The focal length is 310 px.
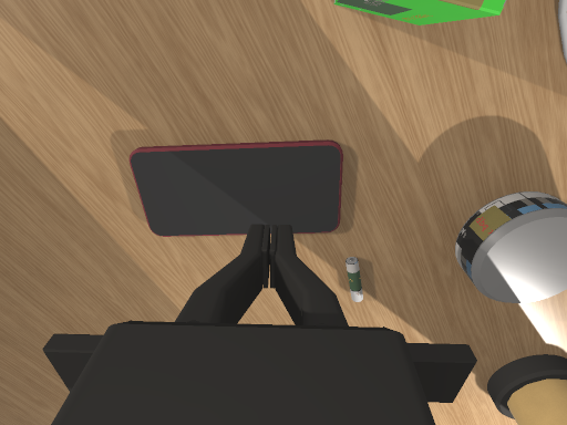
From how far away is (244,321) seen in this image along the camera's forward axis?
1.013ft

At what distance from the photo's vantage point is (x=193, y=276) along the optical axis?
28.2 centimetres

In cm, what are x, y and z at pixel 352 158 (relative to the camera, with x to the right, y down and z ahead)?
(5.0, -3.9, 22.4)

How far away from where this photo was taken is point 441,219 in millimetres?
246

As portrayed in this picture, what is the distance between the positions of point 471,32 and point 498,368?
0.33 m

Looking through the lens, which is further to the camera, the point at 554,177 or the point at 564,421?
the point at 564,421

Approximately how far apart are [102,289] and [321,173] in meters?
0.23

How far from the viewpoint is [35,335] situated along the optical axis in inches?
12.97

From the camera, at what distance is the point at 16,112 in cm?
21.5

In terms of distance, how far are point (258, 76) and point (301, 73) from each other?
0.03 m

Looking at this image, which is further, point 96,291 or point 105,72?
point 96,291

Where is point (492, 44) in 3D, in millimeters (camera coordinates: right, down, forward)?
(126, -101, 187)

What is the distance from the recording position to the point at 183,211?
240mm

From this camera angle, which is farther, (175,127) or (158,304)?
(158,304)

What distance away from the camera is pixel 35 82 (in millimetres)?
205

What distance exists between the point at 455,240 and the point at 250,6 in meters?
0.23

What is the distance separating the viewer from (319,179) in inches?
8.81
